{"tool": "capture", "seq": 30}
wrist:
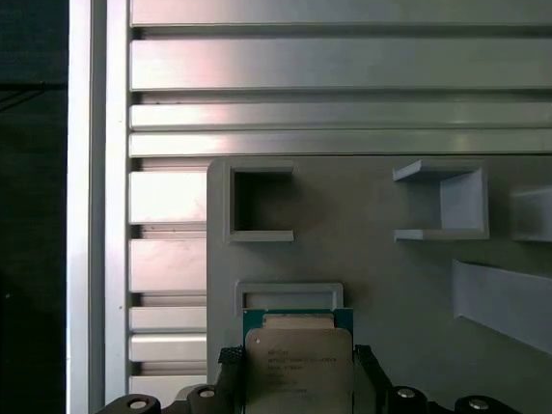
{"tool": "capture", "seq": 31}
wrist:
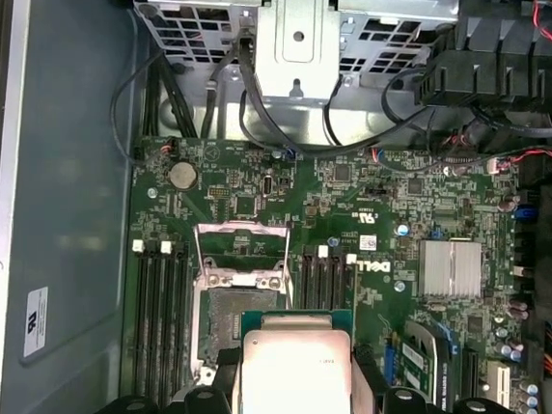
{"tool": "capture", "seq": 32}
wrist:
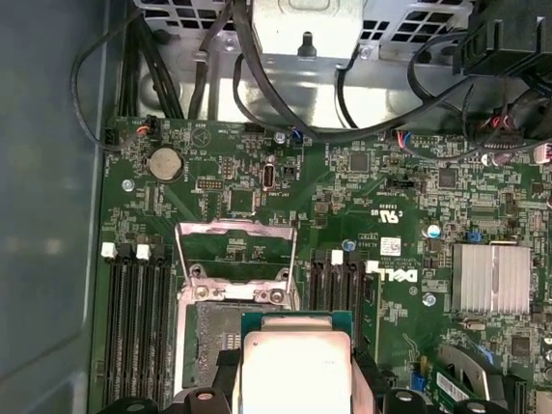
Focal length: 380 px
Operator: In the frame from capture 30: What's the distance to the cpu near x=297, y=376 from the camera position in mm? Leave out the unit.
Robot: 148
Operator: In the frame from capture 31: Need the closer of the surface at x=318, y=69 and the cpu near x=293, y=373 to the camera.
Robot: cpu near x=293, y=373
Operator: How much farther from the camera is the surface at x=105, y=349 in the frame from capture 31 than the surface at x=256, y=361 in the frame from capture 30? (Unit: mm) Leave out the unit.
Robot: 117
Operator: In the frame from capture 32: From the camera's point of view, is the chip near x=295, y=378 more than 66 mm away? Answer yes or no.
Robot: yes
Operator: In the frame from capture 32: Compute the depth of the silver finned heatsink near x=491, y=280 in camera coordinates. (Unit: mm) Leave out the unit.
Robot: 234
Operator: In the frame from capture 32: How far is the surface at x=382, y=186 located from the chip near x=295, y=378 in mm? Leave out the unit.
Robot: 141
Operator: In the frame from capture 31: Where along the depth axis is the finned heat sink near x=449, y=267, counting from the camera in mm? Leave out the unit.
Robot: 288
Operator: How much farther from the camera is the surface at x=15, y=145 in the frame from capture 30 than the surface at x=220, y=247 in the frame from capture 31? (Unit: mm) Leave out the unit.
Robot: 776
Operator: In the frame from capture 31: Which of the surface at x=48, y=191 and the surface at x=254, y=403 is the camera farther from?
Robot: surface at x=48, y=191
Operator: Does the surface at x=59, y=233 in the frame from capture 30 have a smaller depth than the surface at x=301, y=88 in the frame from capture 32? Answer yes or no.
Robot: no
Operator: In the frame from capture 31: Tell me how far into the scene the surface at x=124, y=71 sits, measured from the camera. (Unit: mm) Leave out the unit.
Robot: 275
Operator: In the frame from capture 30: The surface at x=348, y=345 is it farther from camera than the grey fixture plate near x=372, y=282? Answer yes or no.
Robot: no
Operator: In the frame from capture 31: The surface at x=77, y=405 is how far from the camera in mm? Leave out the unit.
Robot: 231
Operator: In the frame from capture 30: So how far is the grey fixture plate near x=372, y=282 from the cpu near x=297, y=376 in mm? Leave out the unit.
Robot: 88
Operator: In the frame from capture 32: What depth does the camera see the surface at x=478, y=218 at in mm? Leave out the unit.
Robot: 247
